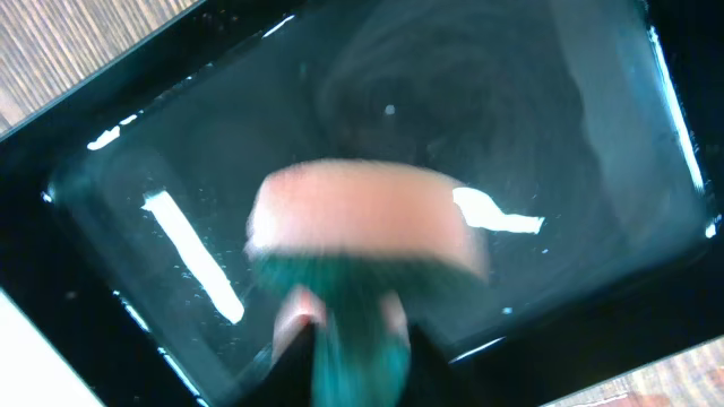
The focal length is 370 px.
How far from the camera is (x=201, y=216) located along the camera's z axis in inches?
6.77

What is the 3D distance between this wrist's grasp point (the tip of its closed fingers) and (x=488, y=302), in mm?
103

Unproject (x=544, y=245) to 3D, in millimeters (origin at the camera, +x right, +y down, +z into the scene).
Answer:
(83, 19, 168)

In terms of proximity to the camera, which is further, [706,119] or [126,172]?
[126,172]

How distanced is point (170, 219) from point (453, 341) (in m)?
0.149

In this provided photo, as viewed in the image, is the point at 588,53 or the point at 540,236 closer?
the point at 588,53

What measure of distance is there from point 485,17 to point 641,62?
0.065 metres

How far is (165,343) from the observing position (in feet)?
0.623

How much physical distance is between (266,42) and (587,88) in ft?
0.439

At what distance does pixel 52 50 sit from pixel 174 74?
58 millimetres

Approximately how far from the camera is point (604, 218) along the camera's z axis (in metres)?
0.163

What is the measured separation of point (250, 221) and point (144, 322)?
0.268 feet

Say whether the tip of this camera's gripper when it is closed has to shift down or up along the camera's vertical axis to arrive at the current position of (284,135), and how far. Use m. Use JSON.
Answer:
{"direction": "up", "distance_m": 0.064}

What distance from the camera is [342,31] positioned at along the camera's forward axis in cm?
14.9

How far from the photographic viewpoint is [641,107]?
15.0 cm

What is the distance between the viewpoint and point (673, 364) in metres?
0.185

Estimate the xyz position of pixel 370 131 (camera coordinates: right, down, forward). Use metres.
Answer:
(0.003, -0.032, 0.159)

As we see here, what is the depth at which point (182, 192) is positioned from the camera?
16.9 centimetres

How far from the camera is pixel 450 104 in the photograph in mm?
155

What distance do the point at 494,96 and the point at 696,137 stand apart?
0.084 metres

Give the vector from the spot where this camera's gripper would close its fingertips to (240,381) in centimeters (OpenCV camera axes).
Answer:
(-6.4, 6.0, 9.9)

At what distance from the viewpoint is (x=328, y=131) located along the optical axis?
0.160 metres

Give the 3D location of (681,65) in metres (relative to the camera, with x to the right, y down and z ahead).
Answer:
(0.123, -0.054, 0.140)

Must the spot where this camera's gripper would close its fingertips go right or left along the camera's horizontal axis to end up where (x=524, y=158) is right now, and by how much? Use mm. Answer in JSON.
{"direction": "right", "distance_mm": 71}
